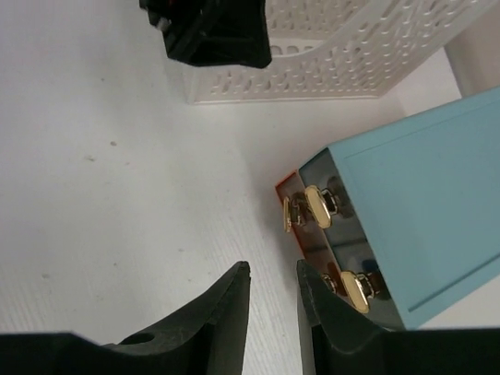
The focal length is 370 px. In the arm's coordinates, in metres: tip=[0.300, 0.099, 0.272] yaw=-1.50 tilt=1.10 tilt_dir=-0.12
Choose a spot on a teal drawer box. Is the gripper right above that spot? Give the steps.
Teal drawer box: pixel (416, 208)
Going straight down, the gripper lands at: (196, 284)
Error right in the picture ≈ 0.160 m
Error up in the picture ≈ 0.060 m
Picture right, in the arm's axes = (cos(yaw), sin(yaw)) = (cos(-1.50), sin(-1.50)) = (0.071, -0.997)
Picture up, in the arm's axes = (-sin(yaw), cos(yaw)) = (0.997, 0.071)
Move = error right · picture right + error up · picture up = 0.160 · (0.071, -0.997) + 0.060 · (0.997, 0.071) = (0.071, -0.155) m
New position = tip + move = (0.300, 0.099) + (0.071, -0.155) = (0.371, -0.056) m
Distance to move = √(0.071² + (-0.155)²) = 0.170 m
Lined up (within 0.02 m)? 0.170 ≥ 0.02, so no
